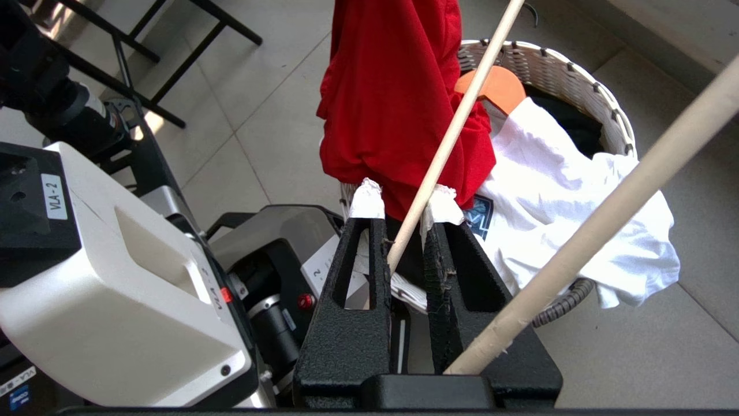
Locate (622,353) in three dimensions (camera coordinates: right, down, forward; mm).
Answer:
(443, 253, 660)

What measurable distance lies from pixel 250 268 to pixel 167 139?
0.94 m

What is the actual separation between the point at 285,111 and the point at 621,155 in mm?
961

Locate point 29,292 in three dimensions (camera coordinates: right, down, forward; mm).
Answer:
(-205, 50, 227)

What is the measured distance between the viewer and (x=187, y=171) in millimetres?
1353

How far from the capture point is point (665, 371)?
2.053 ft

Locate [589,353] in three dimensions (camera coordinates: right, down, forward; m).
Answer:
(0.399, 0.262, 0.684)

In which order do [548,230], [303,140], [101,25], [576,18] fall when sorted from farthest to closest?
[101,25] > [303,140] > [576,18] > [548,230]

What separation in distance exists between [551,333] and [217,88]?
1.28 metres

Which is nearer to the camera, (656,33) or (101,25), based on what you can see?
(656,33)

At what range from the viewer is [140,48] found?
149.6 centimetres

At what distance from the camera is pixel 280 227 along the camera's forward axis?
28.84 inches

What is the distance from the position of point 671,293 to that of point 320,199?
781 mm

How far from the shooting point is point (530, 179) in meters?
0.43

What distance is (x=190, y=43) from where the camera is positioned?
57.61 inches

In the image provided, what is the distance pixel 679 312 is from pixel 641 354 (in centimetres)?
9.5

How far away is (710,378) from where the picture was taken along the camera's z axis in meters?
0.60

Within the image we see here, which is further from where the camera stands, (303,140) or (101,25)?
(101,25)

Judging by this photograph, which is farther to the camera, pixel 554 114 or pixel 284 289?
pixel 284 289

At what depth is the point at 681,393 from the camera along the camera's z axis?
611mm

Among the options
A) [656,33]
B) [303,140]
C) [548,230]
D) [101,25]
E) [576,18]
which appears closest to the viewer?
[548,230]

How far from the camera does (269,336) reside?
2.469 feet

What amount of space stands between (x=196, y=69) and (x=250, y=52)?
0.29 meters
